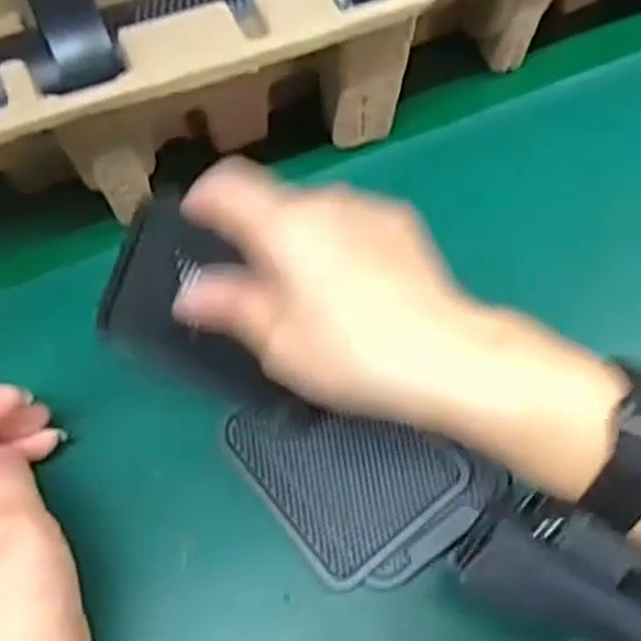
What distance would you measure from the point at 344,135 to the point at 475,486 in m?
0.21

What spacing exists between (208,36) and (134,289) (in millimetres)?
129

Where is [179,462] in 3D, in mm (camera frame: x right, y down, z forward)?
(-63, 65, 368)

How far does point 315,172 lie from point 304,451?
16.5 centimetres

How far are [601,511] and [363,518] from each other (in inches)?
4.67

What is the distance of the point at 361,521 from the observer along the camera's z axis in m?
0.35

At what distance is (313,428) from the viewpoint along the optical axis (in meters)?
0.37

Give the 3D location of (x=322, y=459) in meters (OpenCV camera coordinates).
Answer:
(0.002, 0.064, 0.363)

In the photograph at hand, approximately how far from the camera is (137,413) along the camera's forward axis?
38.3 cm

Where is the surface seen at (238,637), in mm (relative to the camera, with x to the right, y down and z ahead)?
(-34, 136, 340)

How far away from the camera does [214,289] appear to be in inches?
12.31

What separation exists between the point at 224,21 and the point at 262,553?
0.758 ft

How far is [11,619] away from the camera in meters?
0.28

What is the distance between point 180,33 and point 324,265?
140 millimetres

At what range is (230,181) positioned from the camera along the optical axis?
29.7cm

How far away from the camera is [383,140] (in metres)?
0.46

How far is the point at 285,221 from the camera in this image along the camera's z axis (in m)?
0.28

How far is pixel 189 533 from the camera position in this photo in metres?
0.35
